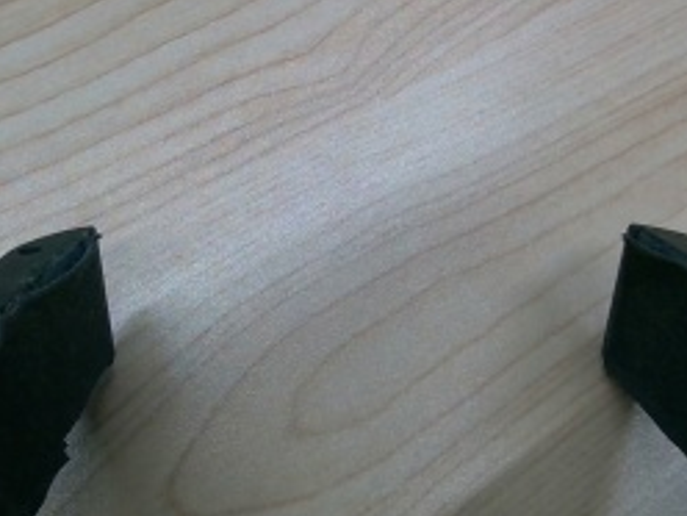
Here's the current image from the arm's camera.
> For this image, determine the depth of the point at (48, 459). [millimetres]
Around 70 mm.
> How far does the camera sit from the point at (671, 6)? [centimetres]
I'd estimate 13.7 cm.
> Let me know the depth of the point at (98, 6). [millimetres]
Around 129 mm.
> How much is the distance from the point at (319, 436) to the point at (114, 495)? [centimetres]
Roughly 3.2 cm.
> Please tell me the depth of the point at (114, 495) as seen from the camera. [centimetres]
Its depth is about 8.8 cm.
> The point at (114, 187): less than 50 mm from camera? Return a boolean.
false
